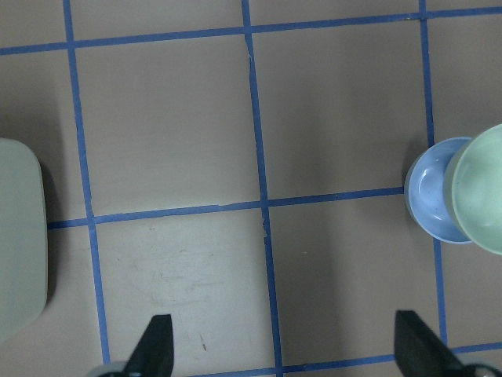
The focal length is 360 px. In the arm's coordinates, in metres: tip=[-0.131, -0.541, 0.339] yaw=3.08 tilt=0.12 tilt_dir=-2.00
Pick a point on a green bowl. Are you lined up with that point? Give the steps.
Green bowl: at (473, 177)
Spot straight below the gripper: (253, 230)
Gap right in the image ~ 0.287 m
Gap up in the image ~ 0.067 m
Image right, in the arm's axes = (cos(yaw), sin(yaw)) = (cos(3.08), sin(3.08)) = (-0.998, 0.062)
Image up, in the arm's axes = (-sin(yaw), cos(yaw)) = (-0.062, -0.998)
Move = gap right * image right + gap up * image up = 0.287 * (-0.998, 0.062) + 0.067 * (-0.062, -0.998) = (-0.291, -0.049) m
Target = tip + move = (-0.131, -0.541) + (-0.291, -0.049) = (-0.422, -0.590) m
Distance to move = sqrt((-0.291)**2 + (-0.049)**2) = 0.295 m
Lined up (within 0.02 m)? 0.295 >= 0.02, so no
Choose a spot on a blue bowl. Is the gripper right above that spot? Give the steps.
Blue bowl: at (424, 196)
Spot straight below the gripper: (253, 230)
Gap right in the image ~ 0.233 m
Gap up in the image ~ 0.042 m
Image right, in the arm's axes = (cos(yaw), sin(yaw)) = (cos(3.08), sin(3.08)) = (-0.998, 0.062)
Image up, in the arm's axes = (-sin(yaw), cos(yaw)) = (-0.062, -0.998)
Move = gap right * image right + gap up * image up = 0.233 * (-0.998, 0.062) + 0.042 * (-0.062, -0.998) = (-0.235, -0.027) m
Target = tip + move = (-0.131, -0.541) + (-0.235, -0.027) = (-0.366, -0.568) m
Distance to move = sqrt((-0.235)**2 + (-0.027)**2) = 0.237 m
Lined up (within 0.02 m)? 0.237 >= 0.02, so no
